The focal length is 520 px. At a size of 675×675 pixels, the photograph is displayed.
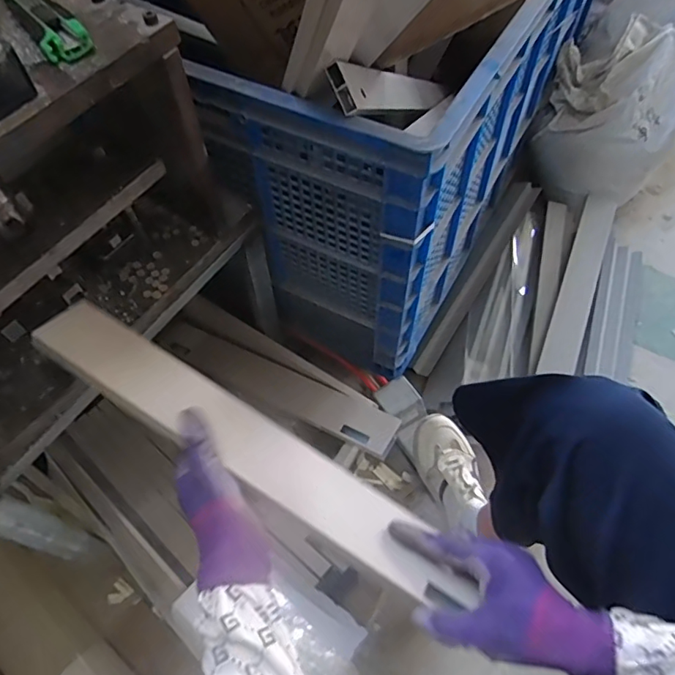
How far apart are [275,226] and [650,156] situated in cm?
99.0

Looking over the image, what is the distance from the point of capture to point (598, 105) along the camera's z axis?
1.232m

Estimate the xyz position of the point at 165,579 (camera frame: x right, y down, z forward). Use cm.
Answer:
(-22.6, 31.7, 68.8)

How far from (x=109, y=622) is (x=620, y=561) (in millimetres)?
798

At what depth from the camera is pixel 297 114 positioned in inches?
23.13

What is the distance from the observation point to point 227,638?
1.236 ft

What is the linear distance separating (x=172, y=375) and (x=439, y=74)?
2.572 ft

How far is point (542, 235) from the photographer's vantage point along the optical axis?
46.85 inches

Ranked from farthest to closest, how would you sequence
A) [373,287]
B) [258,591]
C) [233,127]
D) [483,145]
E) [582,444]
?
1. [483,145]
2. [373,287]
3. [233,127]
4. [582,444]
5. [258,591]

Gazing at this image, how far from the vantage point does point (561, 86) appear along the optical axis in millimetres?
1224

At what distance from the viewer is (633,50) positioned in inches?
48.40

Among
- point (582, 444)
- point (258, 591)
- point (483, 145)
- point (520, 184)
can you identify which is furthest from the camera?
point (520, 184)

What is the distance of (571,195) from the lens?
124.8cm

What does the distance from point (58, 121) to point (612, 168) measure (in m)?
1.186

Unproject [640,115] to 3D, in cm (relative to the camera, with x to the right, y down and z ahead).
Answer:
(70.6, -51.8, 122.3)

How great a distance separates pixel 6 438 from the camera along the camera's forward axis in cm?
57.2

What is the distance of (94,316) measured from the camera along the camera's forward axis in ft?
1.835

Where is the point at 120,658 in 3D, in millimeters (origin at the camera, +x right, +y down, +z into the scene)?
(-353, 522, 852)

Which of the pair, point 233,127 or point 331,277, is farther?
point 331,277

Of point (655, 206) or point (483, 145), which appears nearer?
point (483, 145)

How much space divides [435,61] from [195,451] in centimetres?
83.7

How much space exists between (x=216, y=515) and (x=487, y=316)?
789 mm

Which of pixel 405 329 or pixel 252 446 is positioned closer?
pixel 252 446
